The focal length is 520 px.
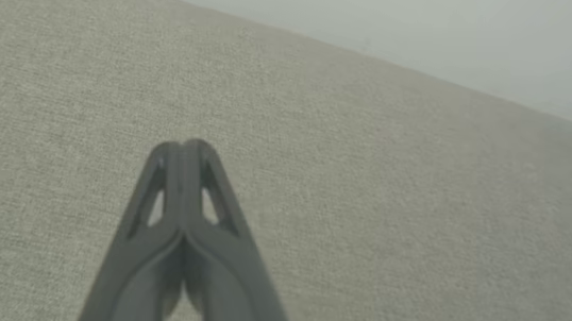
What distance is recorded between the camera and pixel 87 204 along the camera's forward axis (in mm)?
234

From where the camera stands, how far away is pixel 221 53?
39.1 cm

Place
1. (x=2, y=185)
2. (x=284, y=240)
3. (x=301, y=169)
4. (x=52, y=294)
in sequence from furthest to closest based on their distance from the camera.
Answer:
1. (x=301, y=169)
2. (x=284, y=240)
3. (x=2, y=185)
4. (x=52, y=294)

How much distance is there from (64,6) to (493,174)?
335 mm

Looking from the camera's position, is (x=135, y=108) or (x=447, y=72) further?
(x=447, y=72)

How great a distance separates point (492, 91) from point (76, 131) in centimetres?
62.8

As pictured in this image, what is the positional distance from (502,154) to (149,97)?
276mm

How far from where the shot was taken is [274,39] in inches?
17.62

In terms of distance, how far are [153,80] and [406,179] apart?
173 millimetres

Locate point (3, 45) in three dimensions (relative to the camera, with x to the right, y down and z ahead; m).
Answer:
(-0.171, -0.070, 0.292)

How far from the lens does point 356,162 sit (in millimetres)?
342

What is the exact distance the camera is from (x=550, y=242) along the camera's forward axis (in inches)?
14.21

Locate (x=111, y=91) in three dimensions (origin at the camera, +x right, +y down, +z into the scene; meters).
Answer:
(-0.104, -0.041, 0.298)

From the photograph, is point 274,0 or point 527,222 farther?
point 274,0

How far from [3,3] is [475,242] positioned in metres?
0.34

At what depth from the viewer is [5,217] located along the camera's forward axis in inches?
8.31

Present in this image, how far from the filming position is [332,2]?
0.63m

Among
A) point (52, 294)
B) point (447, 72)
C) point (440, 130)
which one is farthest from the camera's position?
point (447, 72)

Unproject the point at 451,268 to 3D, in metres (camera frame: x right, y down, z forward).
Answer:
(0.088, 0.057, 0.304)

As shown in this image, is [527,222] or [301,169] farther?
[527,222]

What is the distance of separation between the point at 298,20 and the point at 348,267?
16.97 inches

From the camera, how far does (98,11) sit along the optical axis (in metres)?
0.38

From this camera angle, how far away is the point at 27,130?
0.818 ft
